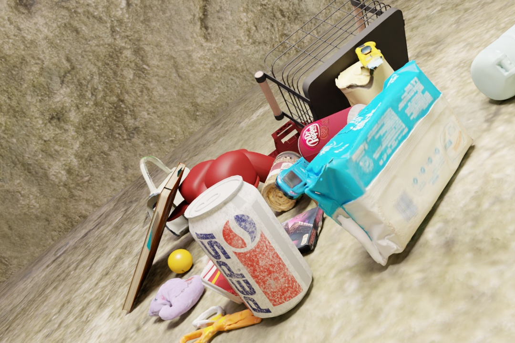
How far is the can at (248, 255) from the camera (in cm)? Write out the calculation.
Edge pixels: (208, 188), (291, 309)
Actual size ≈ 15.1 cm
Apparent size = sqrt((291 - 208)^2 + (309 - 188)^2) = 147 px
Focal length ≈ 440 px
Distance from the camera = focal length * actual size / apparent size = 440 * 15.1 / 147 = 45.2 cm
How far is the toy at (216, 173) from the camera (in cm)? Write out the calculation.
Edge pixels: (167, 222), (274, 159)
Actual size ≈ 22.5 cm
Apparent size = sqrt((274 - 167)^2 + (222 - 159)^2) = 124 px
Distance from the camera = focal length * actual size / apparent size = 440 * 22.5 / 124 = 79.8 cm
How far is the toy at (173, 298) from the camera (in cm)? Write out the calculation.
Edge pixels: (149, 315), (200, 277)
Actual size ≈ 9.2 cm
Apparent size = sqrt((200 - 149)^2 + (315 - 277)^2) = 64 px
Distance from the camera = focal length * actual size / apparent size = 440 * 9.2 / 64 = 63.2 cm
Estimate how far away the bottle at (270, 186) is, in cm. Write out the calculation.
Edge pixels: (284, 151), (277, 212)
Actual size ≈ 9.8 cm
Apparent size = sqrt((284 - 277)^2 + (212 - 151)^2) = 61 px
Distance from the camera = focal length * actual size / apparent size = 440 * 9.8 / 61 = 70.7 cm
